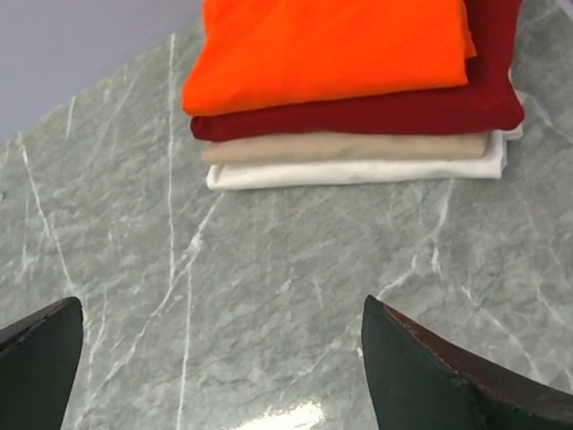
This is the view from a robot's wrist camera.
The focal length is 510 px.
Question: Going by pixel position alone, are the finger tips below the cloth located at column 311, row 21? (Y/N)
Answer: Y.

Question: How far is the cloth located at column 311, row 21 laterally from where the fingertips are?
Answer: 5.8 cm right, roughly.

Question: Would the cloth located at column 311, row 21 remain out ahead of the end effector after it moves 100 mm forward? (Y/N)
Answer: Y

